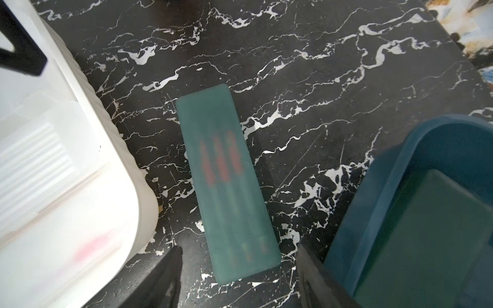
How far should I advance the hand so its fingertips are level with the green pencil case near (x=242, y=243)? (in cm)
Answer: 5
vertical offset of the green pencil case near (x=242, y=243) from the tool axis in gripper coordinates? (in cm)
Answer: 6 down
